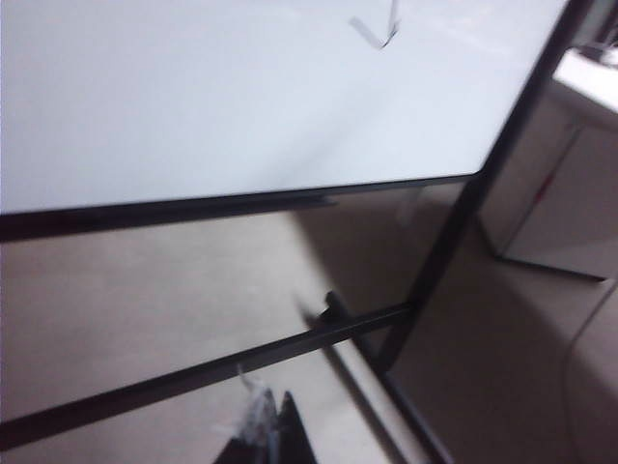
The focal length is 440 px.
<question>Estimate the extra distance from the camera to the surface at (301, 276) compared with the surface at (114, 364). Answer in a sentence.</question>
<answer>The difference in camera distance, the surface at (301, 276) minus the surface at (114, 364), is 38.1 centimeters.</answer>
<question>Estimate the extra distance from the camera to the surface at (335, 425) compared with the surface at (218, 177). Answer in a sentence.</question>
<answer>The difference in camera distance, the surface at (335, 425) minus the surface at (218, 177), is 55.5 centimeters.</answer>
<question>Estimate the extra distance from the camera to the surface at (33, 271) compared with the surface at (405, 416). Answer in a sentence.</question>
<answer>The difference in camera distance, the surface at (33, 271) minus the surface at (405, 416), is 17.1 centimeters.</answer>
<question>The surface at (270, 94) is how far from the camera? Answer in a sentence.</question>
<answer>The photo places the surface at (270, 94) at a depth of 45.8 centimeters.</answer>
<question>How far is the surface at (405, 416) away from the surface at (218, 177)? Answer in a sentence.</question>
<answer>The 3D distance between the surface at (405, 416) and the surface at (218, 177) comes to 83.4 centimeters.</answer>
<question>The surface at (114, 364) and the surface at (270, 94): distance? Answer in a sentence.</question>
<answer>The segment joining the surface at (114, 364) and the surface at (270, 94) has a length of 89.5 centimeters.</answer>
